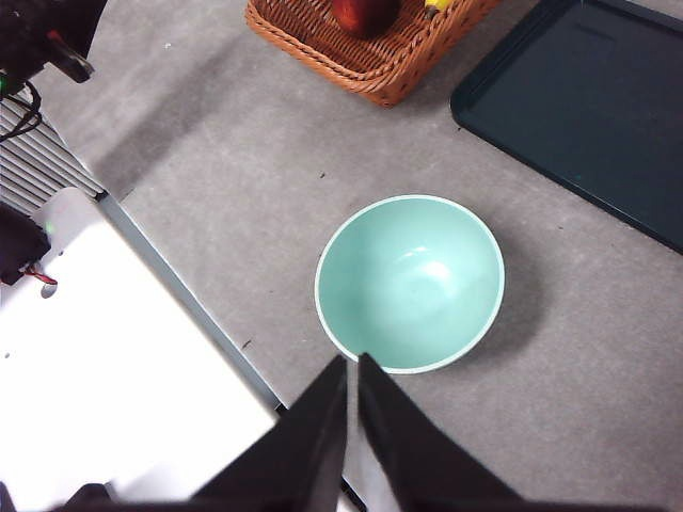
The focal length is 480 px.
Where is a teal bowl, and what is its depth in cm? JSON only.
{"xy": [411, 280], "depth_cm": 35.8}
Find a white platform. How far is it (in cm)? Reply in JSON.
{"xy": [108, 364], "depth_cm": 40.9}
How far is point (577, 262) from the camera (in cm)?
32.7
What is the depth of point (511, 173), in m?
0.369
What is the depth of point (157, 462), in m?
0.358
